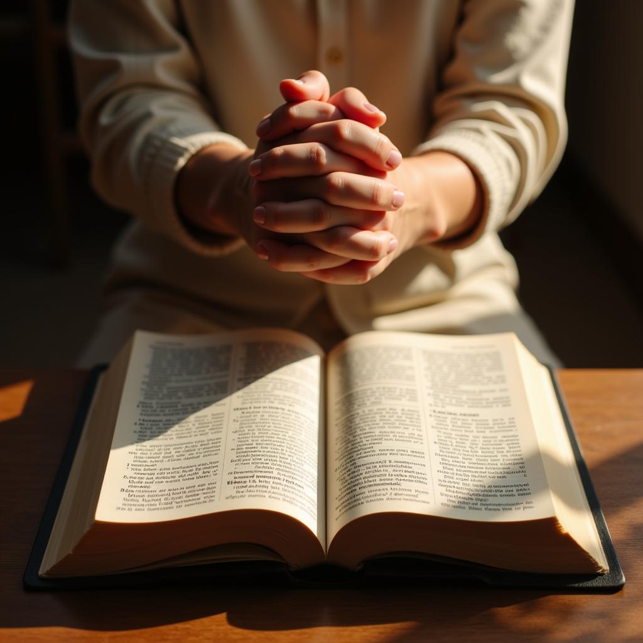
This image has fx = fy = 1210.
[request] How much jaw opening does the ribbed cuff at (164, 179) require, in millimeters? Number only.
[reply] 88
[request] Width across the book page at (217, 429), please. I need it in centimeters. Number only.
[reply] 12.8
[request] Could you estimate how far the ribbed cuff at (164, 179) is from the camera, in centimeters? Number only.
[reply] 83.9
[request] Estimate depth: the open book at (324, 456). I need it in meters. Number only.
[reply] 0.697
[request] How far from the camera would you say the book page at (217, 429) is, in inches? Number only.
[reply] 27.2
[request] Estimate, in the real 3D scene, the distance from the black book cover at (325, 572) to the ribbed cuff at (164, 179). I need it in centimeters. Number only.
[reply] 32.3
